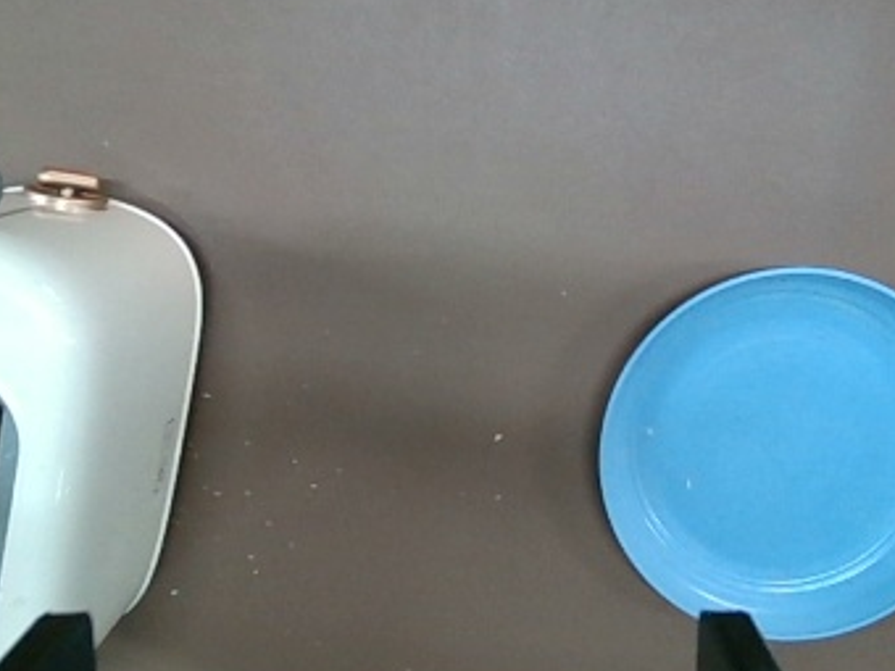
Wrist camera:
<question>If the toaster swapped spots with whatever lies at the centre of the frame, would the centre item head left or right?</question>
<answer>Left</answer>
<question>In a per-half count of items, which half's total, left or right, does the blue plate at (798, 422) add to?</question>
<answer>Right</answer>
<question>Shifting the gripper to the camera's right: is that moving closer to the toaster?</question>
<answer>No</answer>
